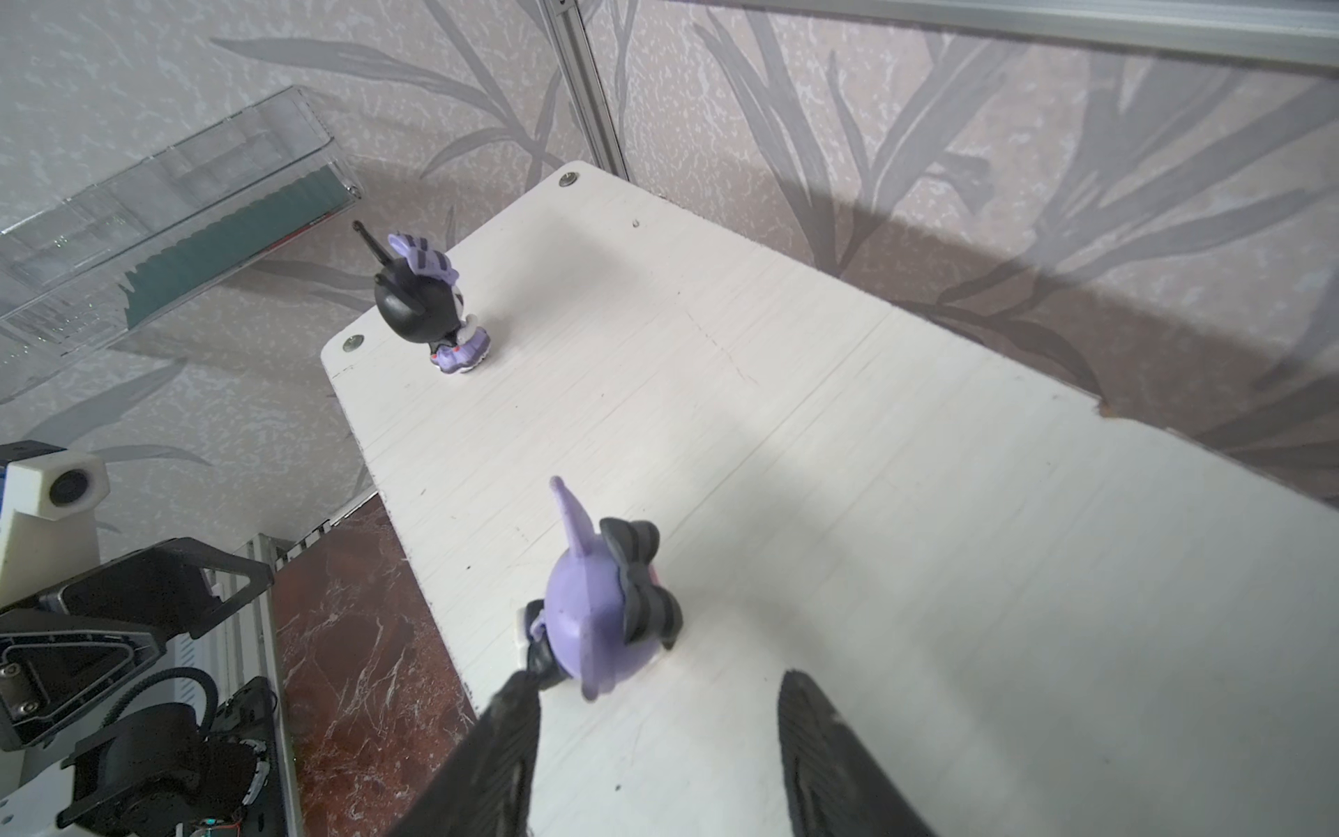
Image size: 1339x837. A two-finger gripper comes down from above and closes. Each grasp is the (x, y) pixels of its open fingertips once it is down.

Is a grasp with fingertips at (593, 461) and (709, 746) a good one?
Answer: Yes

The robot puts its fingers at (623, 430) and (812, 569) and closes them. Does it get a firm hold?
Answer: No

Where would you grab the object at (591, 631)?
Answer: [[548, 490], [644, 784]]

